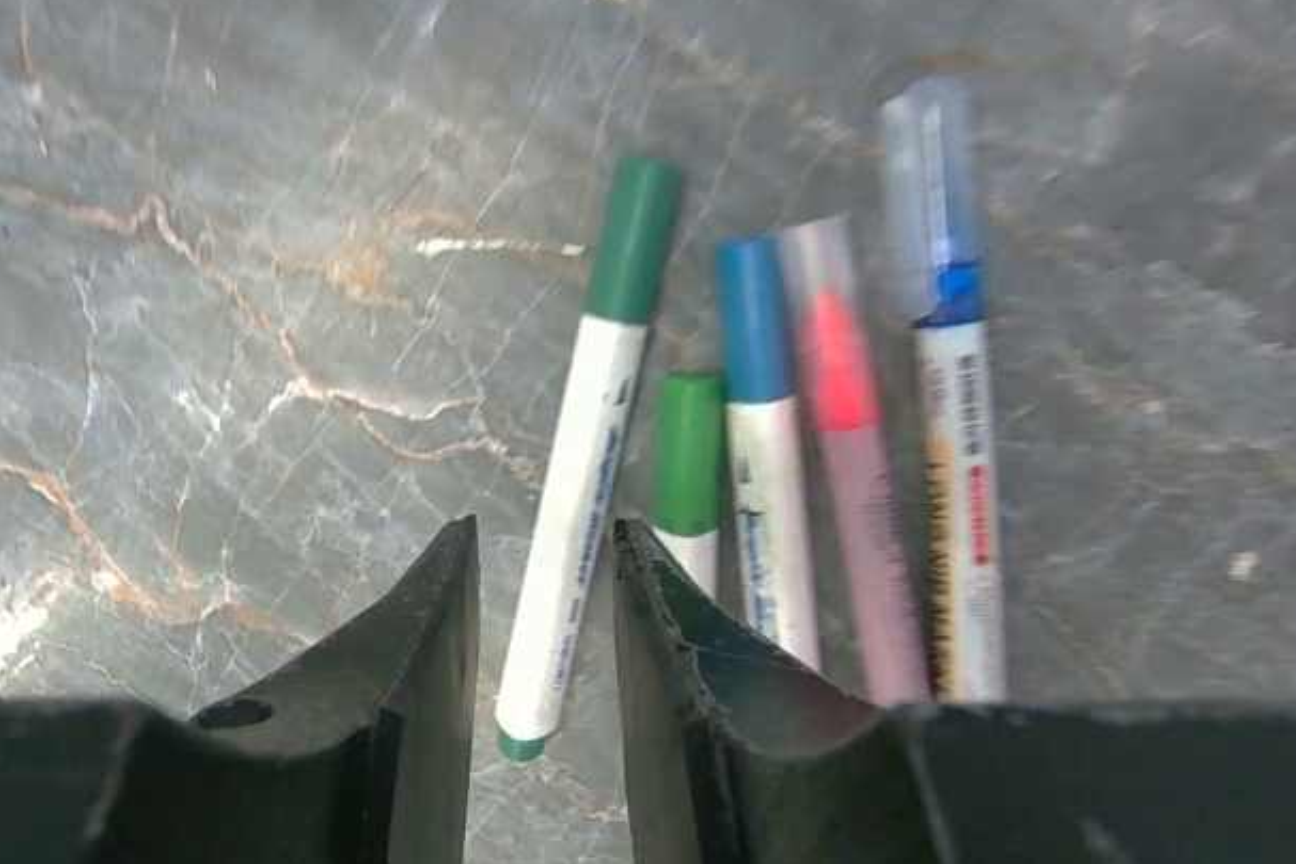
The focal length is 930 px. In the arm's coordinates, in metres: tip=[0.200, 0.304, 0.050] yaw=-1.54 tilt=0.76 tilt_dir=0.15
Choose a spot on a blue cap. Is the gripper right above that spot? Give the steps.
Blue cap: pixel (752, 301)
Where the gripper would land: (568, 497)
Error right in the picture ≈ 0.034 m
Error up in the picture ≈ 0.038 m
Picture right, in the arm's axes = (cos(yaw), sin(yaw)) = (cos(-1.54), sin(-1.54)) = (0.031, -1.000)
Picture up, in the arm's axes = (-sin(yaw), cos(yaw)) = (1.000, 0.031)
Move = error right × picture right + error up × picture up = 0.034 × (0.031, -1.000) + 0.038 × (1.000, 0.031) = (0.039, -0.033) m
Goal = tip + move = (0.200, 0.304) + (0.039, -0.033) = (0.239, 0.271) m
Length of the move = √(0.039² + (-0.033)²) = 0.051 m
Lined up (within 0.02 m)? 0.051 ≥ 0.02, so no
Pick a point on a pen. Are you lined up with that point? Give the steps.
Pen: pixel (645, 180)
Where the gripper would land: (568, 497)
Error right in the picture ≈ 0.015 m
Error up in the picture ≈ 0.060 m
Picture right, in the arm's axes = (cos(yaw), sin(yaw)) = (cos(-1.54), sin(-1.54)) = (0.031, -1.000)
Picture up, in the arm's axes = (-sin(yaw), cos(yaw)) = (1.000, 0.031)
Move = error right × picture right + error up × picture up = 0.015 × (0.031, -1.000) + 0.060 × (1.000, 0.031) = (0.060, -0.013) m
Goal = tip + move = (0.200, 0.304) + (0.060, -0.013) = (0.260, 0.291) m
Length of the move = √(0.060² + (-0.013)²) = 0.061 m
Lined up (within 0.02 m)? 0.061 ≥ 0.02, so no
